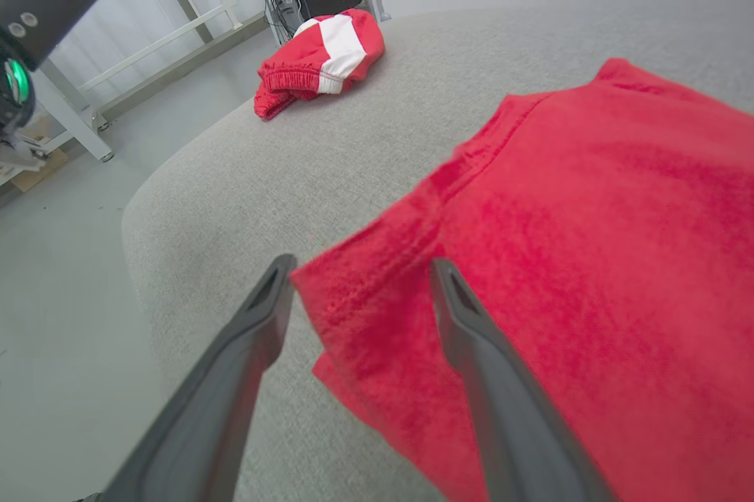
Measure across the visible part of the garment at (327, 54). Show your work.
Actual size ≈ 12.7 cm
Opposite edges: (261, 79), (381, 35)
Apparent size = √((381 − 261)² + (79 − 35)²) = 128 px
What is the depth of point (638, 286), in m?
0.098
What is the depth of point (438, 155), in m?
0.203
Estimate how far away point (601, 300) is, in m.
0.101
